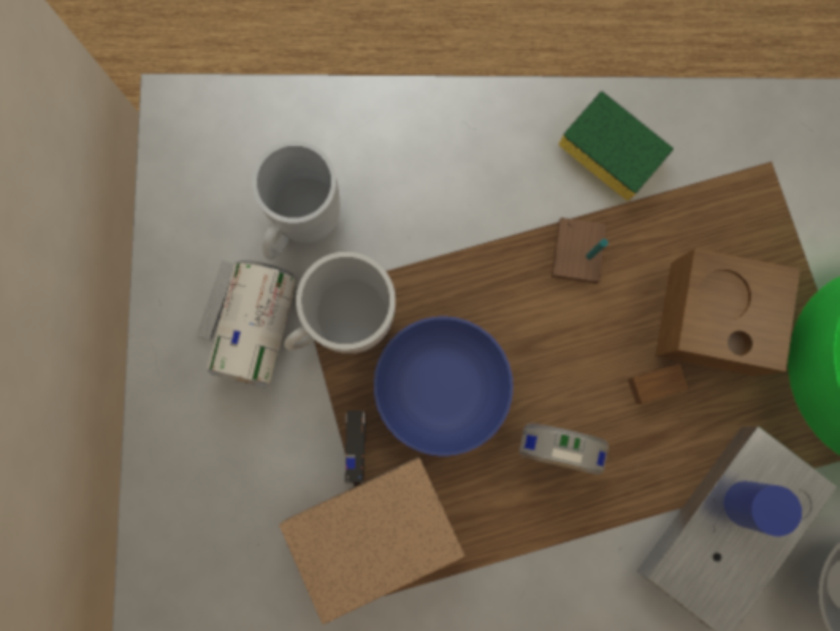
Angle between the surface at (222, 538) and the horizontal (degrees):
0
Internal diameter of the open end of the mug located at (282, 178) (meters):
0.07
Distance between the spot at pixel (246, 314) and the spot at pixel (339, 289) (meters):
0.11
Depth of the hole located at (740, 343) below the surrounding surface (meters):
0.02
